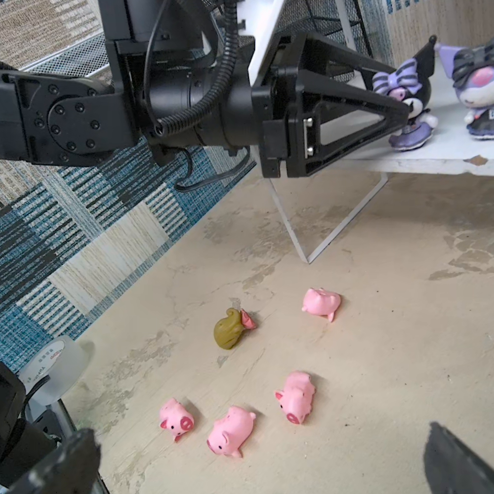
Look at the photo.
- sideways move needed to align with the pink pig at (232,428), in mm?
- 25 millimetres to the left
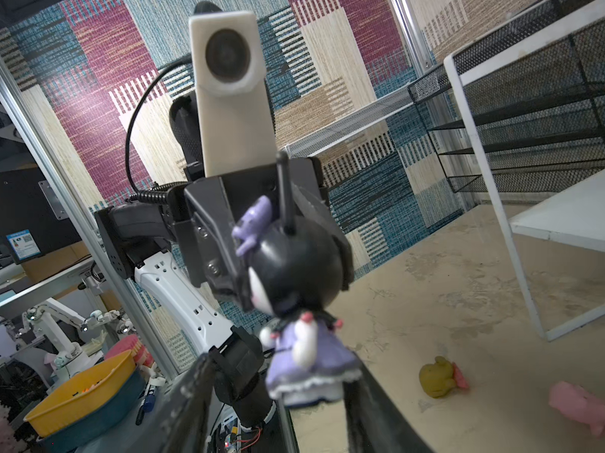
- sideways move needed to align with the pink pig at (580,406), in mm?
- 282 millimetres to the right
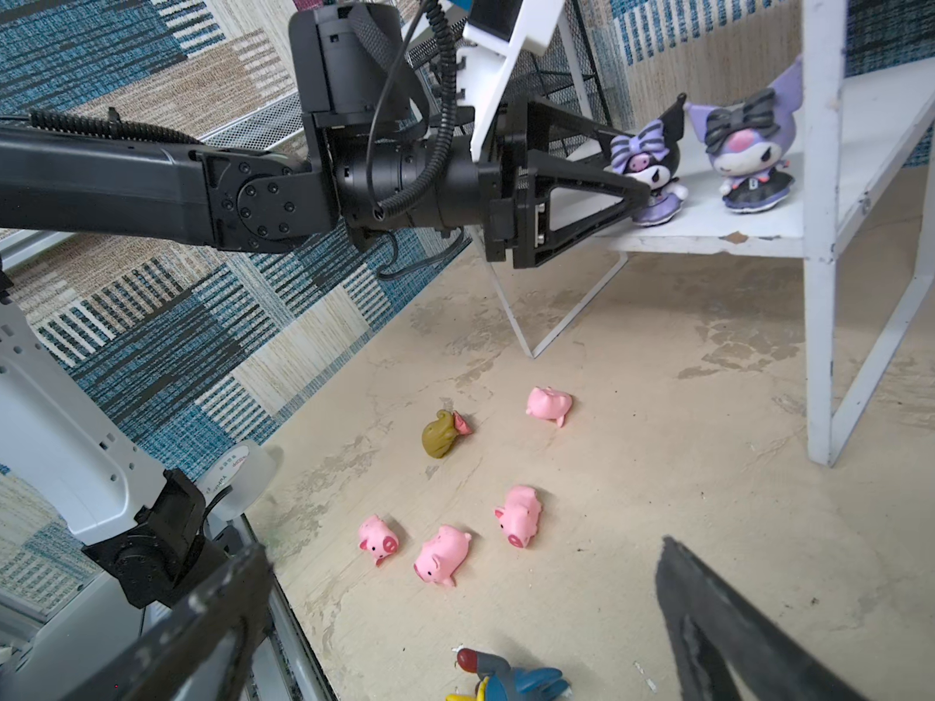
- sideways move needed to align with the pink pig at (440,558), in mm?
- 16 millimetres to the left
